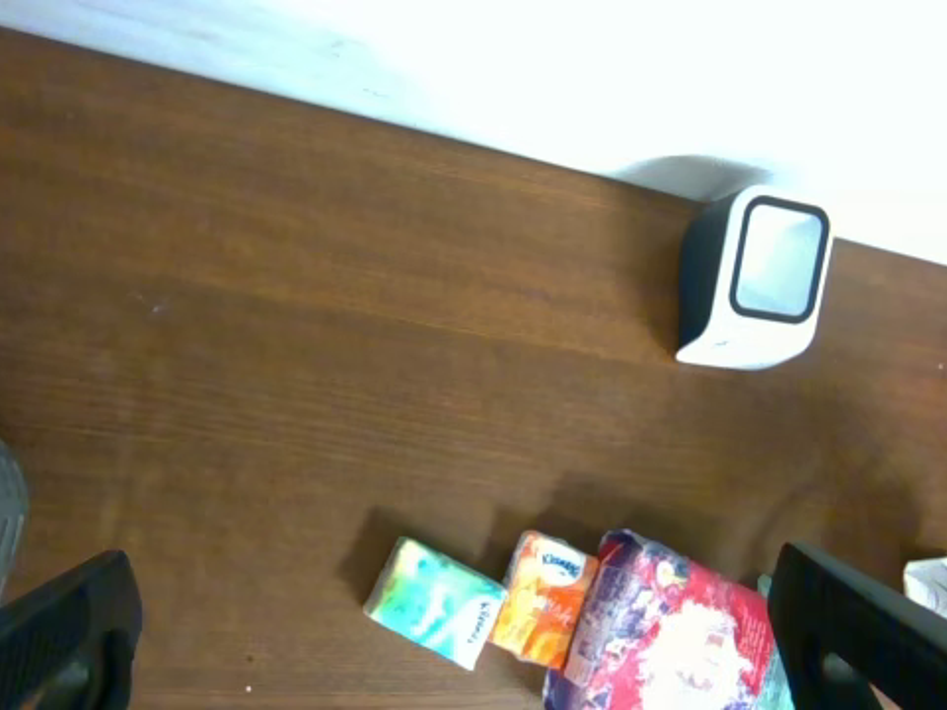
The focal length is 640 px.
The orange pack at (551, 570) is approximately 5.0 centimeters in width.
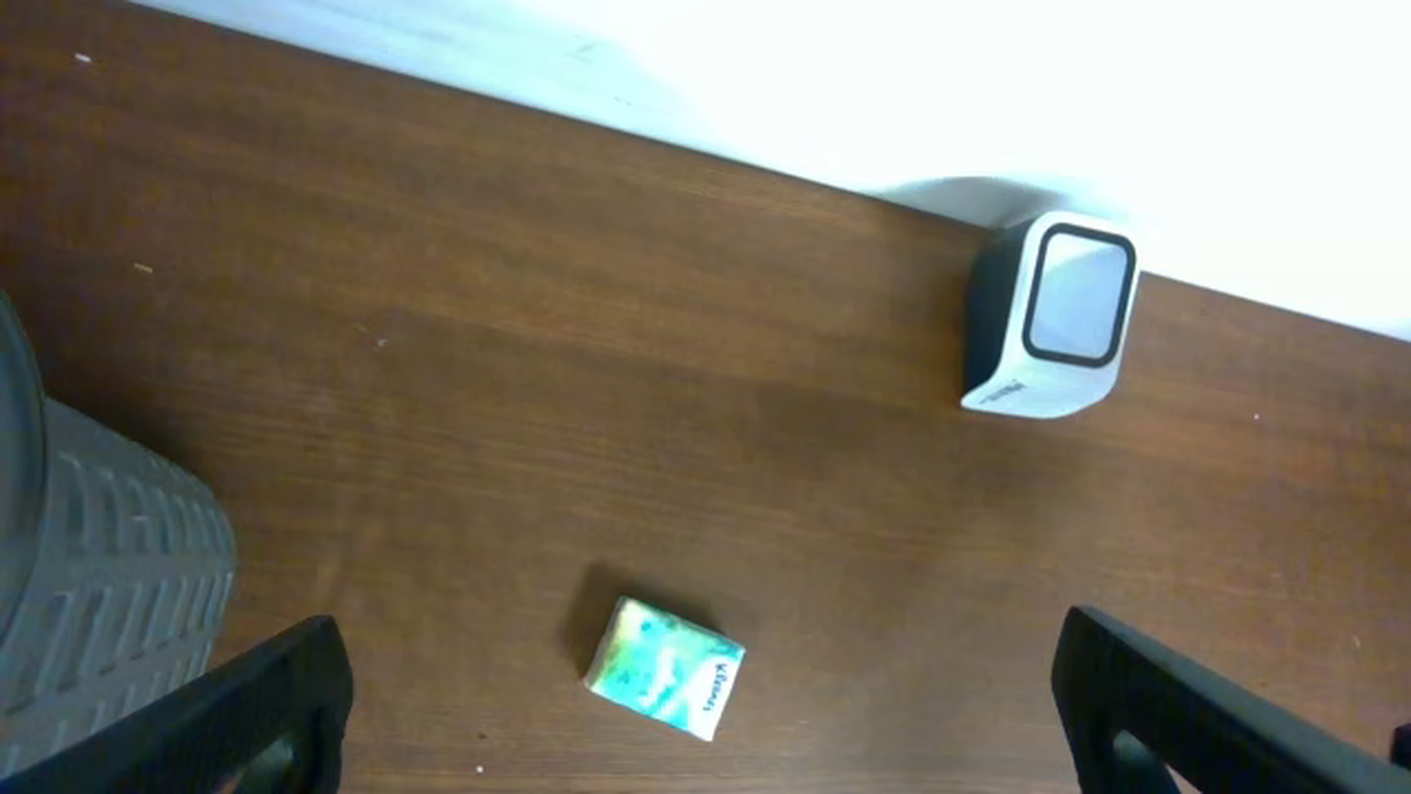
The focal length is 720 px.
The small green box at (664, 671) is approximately 5.3 centimeters in width.
